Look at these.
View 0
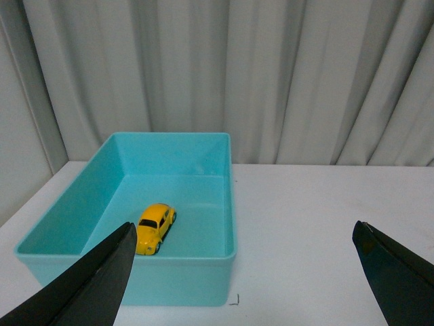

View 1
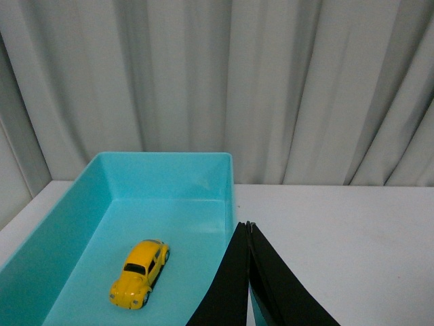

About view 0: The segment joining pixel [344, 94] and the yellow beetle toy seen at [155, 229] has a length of 43.1 cm.
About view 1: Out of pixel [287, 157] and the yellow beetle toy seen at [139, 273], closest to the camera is the yellow beetle toy seen at [139, 273].
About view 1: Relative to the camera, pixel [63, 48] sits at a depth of 43.7 cm.
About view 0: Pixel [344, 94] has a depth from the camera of 52.5 cm.
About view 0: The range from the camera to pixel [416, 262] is 7.6 cm.
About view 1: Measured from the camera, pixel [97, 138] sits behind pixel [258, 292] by 44.8 cm.
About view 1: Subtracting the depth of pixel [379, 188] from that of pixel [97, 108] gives -9.2 cm.
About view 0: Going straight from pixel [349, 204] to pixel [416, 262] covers 50.4 cm.
